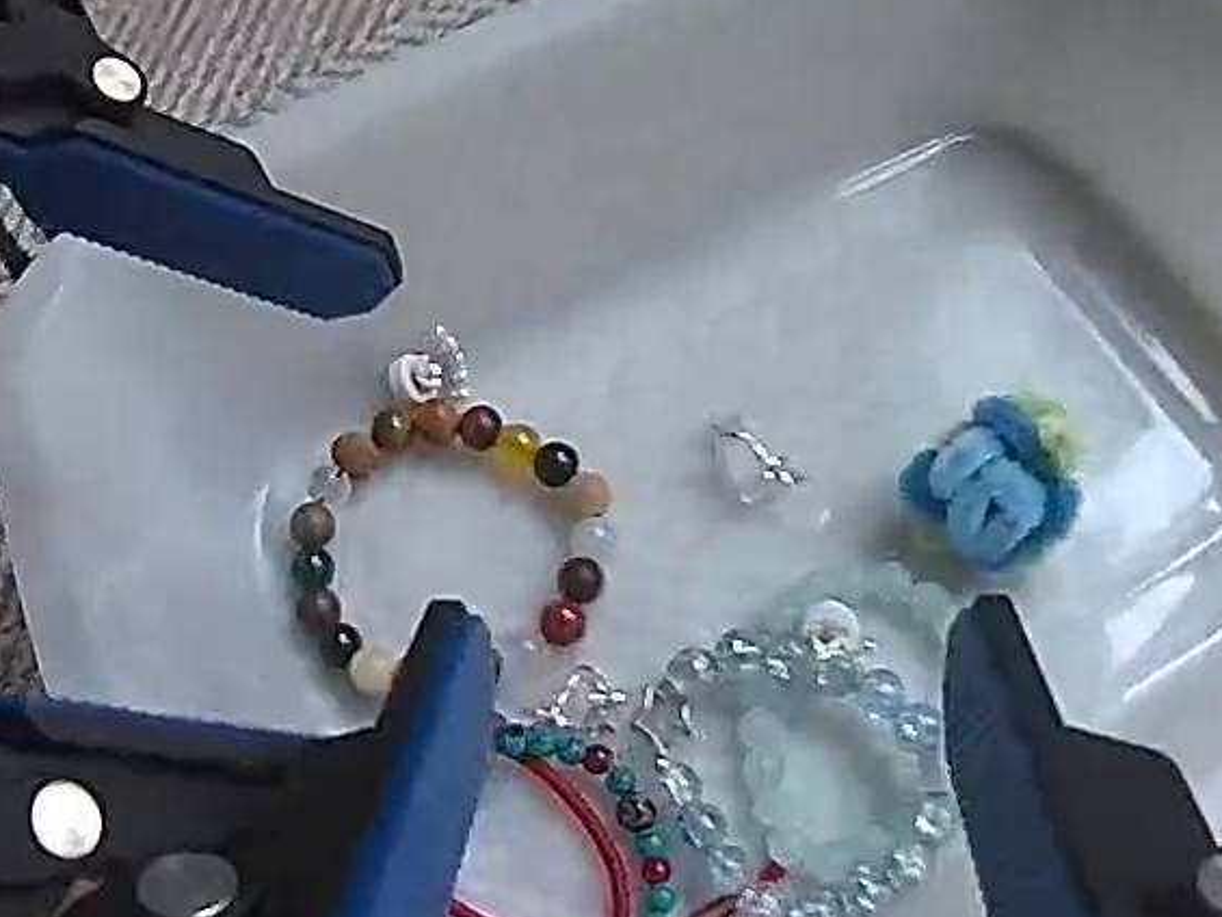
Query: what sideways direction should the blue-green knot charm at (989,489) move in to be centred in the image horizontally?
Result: left
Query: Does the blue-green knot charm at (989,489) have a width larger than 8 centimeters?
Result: No.
